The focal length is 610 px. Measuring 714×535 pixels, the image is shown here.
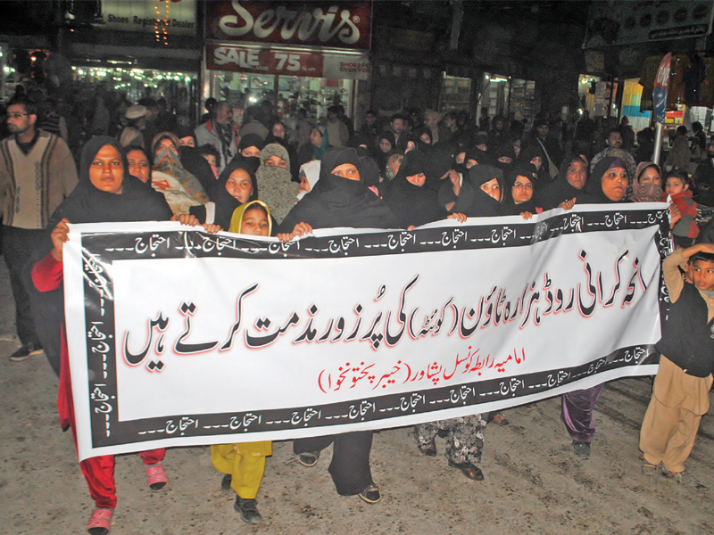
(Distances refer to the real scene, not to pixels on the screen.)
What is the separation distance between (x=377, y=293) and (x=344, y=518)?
44.5 inches

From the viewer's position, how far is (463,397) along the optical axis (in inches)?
126

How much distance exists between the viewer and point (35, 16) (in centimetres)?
1214

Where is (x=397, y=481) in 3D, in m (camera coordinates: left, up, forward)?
(-0.22, -1.18, 3.39)

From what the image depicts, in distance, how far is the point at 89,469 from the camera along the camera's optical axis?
9.14ft

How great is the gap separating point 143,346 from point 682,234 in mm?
4736

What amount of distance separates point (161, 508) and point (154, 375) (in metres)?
0.84

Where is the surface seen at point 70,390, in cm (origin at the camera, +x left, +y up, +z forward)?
(129, -56, 277)

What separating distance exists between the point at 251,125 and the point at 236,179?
4.97m

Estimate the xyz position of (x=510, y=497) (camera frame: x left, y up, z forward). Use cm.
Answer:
(-81, -122, 327)

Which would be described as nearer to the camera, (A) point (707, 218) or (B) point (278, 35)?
(A) point (707, 218)

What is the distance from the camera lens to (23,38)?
12156 mm

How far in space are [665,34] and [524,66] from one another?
698 centimetres

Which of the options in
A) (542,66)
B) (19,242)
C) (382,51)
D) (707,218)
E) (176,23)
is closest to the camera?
(19,242)

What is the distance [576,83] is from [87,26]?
14435mm

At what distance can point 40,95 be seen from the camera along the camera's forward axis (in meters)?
9.74

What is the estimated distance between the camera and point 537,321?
3.40 meters

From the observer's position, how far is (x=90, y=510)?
9.93 ft

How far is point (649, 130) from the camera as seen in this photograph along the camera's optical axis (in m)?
12.9

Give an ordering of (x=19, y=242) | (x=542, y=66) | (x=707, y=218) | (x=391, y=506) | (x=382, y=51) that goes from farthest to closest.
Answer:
1. (x=542, y=66)
2. (x=382, y=51)
3. (x=707, y=218)
4. (x=19, y=242)
5. (x=391, y=506)

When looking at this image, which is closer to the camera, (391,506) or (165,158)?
(391,506)

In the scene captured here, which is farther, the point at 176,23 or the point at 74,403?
the point at 176,23

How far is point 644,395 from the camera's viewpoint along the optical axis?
4.66 meters
